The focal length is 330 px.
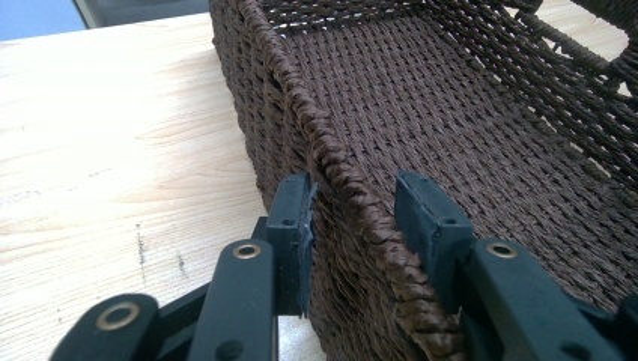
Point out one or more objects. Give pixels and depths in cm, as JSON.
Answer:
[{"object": "tabletop", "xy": [113, 151], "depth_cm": 24.4}]

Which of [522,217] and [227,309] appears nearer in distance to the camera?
[227,309]

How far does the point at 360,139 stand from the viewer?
244 millimetres

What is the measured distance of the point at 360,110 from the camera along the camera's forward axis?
10.35 inches

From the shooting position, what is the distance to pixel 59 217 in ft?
0.682

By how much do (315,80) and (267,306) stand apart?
249 millimetres

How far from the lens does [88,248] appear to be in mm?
196

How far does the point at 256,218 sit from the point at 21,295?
13.3cm

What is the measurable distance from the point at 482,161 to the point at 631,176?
10.1cm

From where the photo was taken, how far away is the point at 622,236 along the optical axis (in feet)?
0.681

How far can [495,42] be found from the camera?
0.296 m

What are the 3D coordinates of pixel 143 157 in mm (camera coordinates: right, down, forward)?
(-130, -17, 242)

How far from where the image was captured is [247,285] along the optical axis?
6.1 centimetres

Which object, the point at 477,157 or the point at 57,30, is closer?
the point at 477,157

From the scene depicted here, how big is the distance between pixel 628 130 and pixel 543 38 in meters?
0.096

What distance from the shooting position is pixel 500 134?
0.843ft

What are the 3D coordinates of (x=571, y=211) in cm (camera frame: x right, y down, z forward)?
(17.1, 2.1, 21.8)

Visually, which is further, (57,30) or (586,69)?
(57,30)
